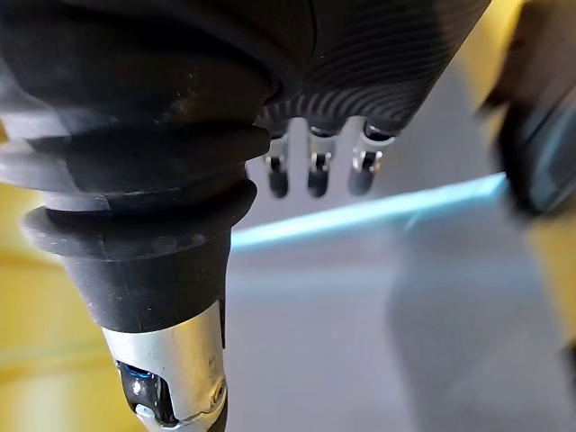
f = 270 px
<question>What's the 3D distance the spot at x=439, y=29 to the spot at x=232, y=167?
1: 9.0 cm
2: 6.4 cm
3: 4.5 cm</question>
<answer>2</answer>
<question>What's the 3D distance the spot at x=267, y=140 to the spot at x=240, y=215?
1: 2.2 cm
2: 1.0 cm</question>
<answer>1</answer>
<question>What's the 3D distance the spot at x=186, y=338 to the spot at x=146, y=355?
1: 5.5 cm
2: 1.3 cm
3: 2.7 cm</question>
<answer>2</answer>
